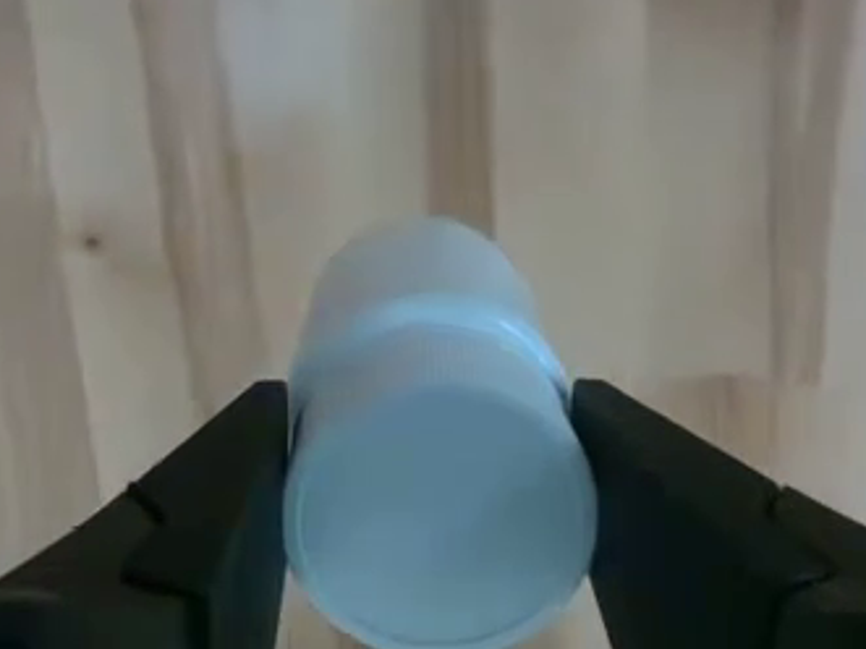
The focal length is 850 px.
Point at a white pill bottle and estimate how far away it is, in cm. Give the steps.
Location: (440, 469)
Edge pixels: (291, 438), (576, 438)
Size in pixels = 576 - 291 = 285 px
Physical size: about 3.1 cm
Distance from the camera = focal length * physical size / size in pixels = 850 * 3.1 / 285 = 9.2 cm
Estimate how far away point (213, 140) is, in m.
0.252
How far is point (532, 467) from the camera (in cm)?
9.3
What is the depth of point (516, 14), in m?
0.241
